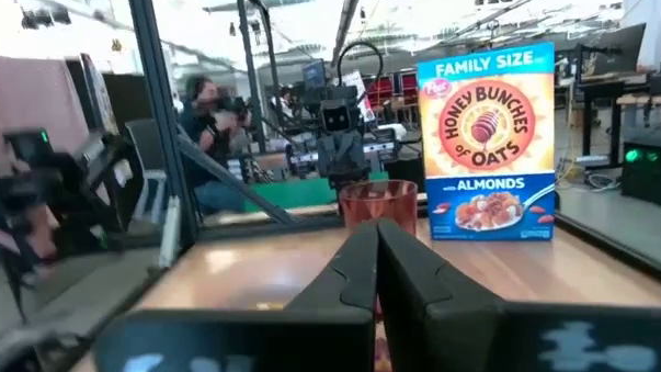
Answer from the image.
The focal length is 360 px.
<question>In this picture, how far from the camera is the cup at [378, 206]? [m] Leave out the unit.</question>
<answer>0.38</answer>
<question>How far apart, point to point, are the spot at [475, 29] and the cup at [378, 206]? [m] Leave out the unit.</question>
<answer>4.95</answer>
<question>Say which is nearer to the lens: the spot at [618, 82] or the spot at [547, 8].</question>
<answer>spot at [618, 82]</answer>
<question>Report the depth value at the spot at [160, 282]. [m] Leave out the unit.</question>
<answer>0.62</answer>
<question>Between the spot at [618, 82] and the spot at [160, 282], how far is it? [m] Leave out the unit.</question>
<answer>4.68</answer>
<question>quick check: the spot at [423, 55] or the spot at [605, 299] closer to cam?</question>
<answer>spot at [605, 299]</answer>
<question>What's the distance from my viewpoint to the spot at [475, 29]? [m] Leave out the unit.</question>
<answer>4.52</answer>
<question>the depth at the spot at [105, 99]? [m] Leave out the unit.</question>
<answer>2.89</answer>
